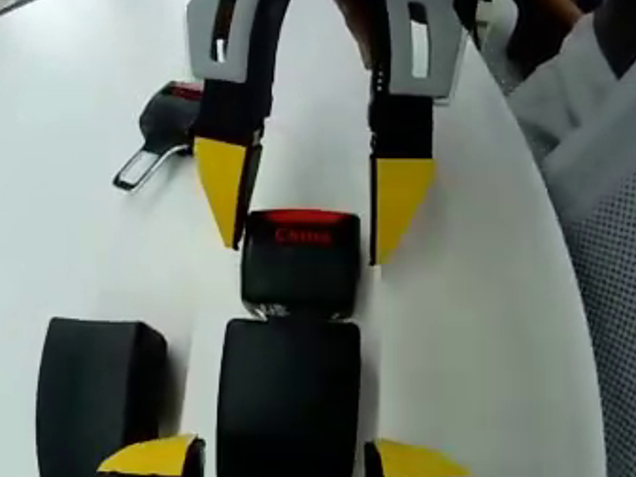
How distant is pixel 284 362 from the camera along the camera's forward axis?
0.13 meters

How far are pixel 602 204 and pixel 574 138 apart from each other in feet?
0.15

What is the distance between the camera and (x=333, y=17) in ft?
1.08

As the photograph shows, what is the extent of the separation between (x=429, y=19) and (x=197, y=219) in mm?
149

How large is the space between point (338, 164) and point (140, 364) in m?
0.15

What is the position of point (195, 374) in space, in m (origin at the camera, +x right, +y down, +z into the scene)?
(-0.053, 0.059, 0.161)

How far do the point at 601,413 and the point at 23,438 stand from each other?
0.28 meters

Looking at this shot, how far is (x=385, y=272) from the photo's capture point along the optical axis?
0.19 meters

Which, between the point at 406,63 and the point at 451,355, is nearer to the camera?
the point at 406,63

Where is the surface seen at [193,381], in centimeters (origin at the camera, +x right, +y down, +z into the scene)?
(-5.3, 6.2, 15.9)

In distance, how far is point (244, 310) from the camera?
17.7 cm

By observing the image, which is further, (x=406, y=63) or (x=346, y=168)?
(x=346, y=168)

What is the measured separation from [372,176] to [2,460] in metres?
0.22

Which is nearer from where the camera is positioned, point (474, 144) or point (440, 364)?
point (440, 364)

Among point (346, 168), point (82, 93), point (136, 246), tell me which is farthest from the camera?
point (82, 93)

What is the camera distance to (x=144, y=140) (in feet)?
0.75

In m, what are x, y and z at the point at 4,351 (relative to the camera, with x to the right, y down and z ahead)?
(-0.166, 0.061, 0.159)

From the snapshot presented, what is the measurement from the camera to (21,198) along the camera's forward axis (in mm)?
216

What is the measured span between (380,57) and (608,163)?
6.49 inches

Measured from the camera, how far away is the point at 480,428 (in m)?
0.15

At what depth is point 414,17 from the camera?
12.7 cm

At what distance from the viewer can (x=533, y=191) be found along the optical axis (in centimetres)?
21.7

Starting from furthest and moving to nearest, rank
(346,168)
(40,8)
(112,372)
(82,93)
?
(40,8) > (82,93) > (346,168) > (112,372)
